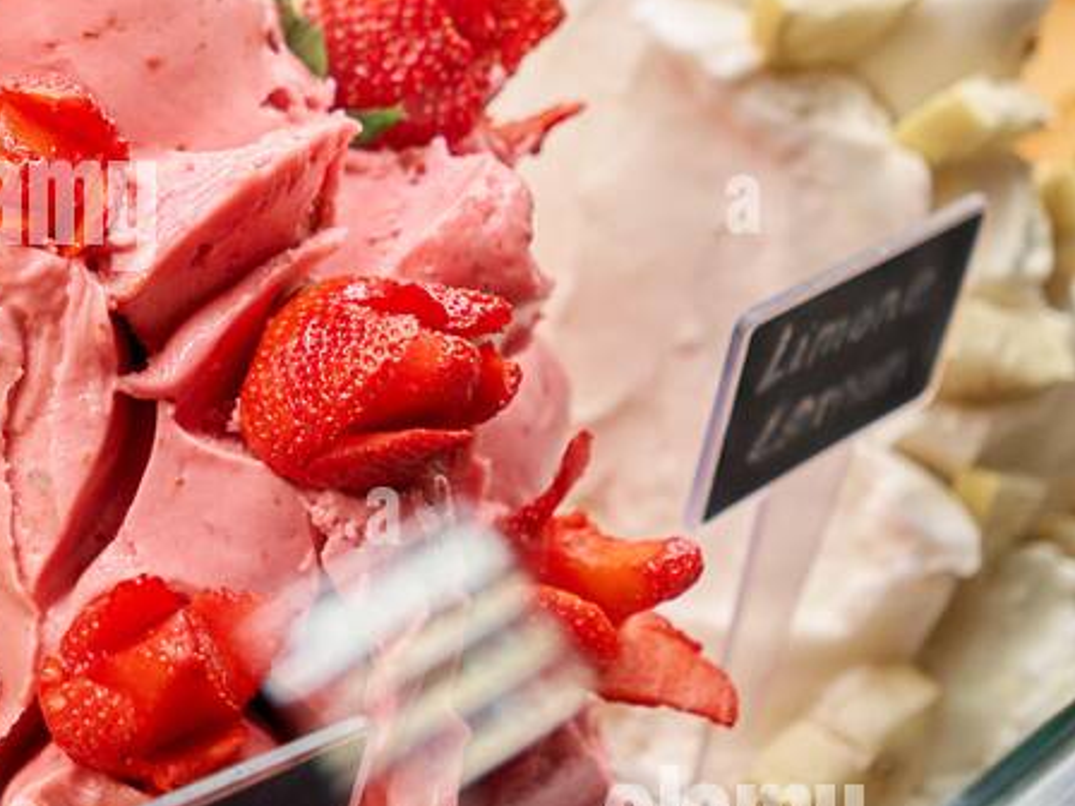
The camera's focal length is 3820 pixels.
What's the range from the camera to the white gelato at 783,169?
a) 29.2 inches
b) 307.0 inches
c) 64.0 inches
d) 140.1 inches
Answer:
a
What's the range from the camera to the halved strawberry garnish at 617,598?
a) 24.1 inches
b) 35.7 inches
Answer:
a
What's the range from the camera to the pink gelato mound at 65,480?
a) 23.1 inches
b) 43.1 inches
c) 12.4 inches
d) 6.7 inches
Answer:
a
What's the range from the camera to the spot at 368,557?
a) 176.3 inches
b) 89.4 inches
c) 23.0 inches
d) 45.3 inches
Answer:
c
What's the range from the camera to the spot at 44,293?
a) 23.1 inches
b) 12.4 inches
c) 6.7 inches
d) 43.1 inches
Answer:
a
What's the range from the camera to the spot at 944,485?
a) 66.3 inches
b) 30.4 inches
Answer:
b
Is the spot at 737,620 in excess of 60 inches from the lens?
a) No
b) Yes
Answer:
a
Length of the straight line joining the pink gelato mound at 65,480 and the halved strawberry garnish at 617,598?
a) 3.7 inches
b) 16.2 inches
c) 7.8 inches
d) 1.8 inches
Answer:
a
